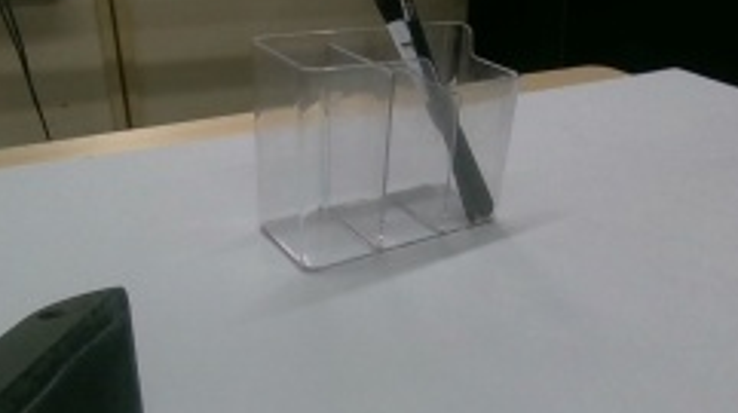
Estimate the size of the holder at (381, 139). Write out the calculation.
Actual size: about 13.1 cm
Edge pixels: (259, 152), (507, 140)
Size in pixels = sqrt((507 - 259)^2 + (152 - 140)^2) = 248 px
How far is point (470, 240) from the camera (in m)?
0.366
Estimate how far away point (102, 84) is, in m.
1.431
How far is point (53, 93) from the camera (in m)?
1.379
